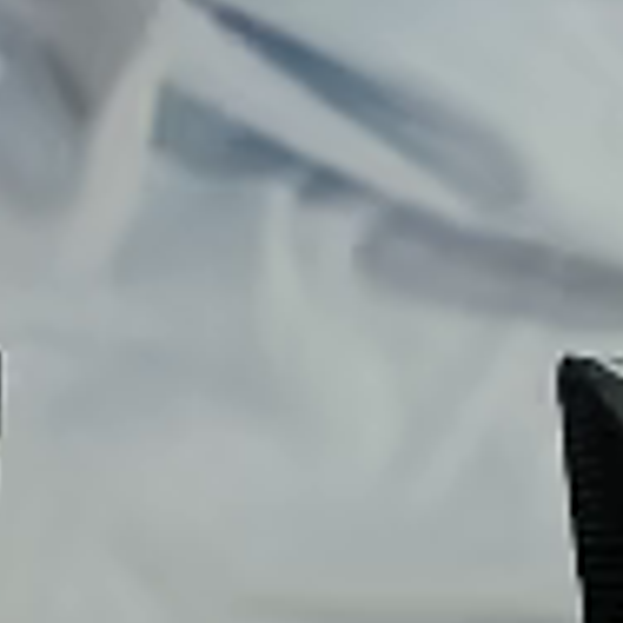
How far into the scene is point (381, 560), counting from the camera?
359 mm
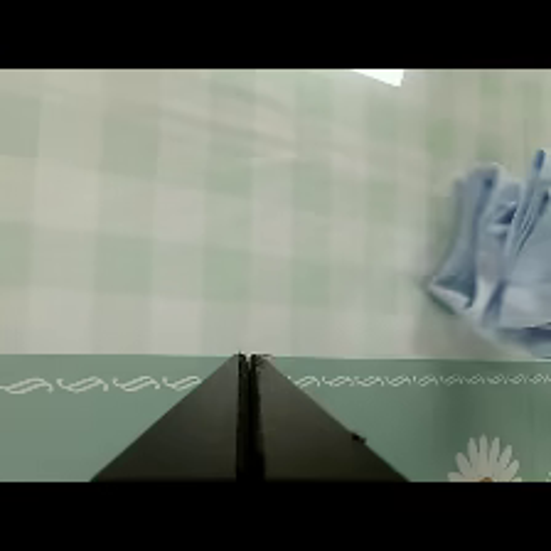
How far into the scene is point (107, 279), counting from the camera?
377 mm
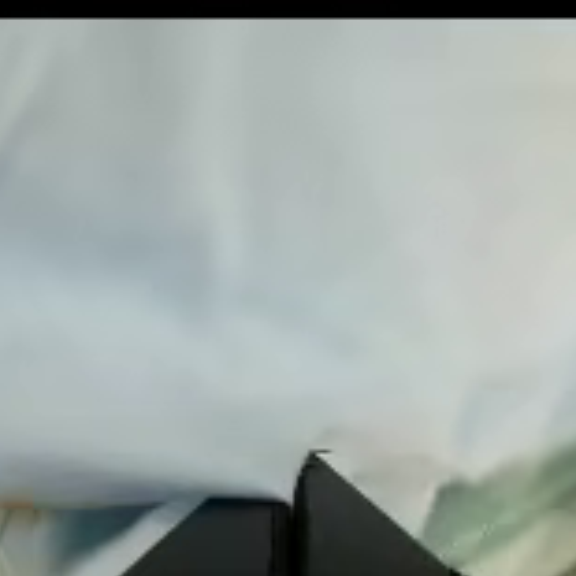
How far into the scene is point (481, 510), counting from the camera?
429 mm
